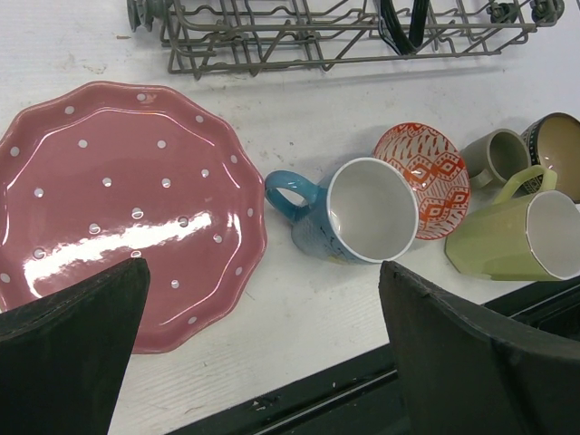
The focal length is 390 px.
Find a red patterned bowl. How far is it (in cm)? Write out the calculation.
Position in the image: (412, 147)
Opposite edges: (400, 124), (455, 228)
Apparent size = √((455 - 400)² + (228 - 124)²) = 118 px
True size ≈ 11.7 cm
Depth = focal length × true size / apparent size = 390 × 11.7 / 118 = 38.7 cm
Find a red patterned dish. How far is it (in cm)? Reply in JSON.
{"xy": [116, 177], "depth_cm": 28.8}
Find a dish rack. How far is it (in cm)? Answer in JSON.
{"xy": [226, 35], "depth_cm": 37.7}
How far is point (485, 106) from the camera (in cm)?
51.1
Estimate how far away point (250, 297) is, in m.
0.361
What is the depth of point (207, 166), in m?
0.309
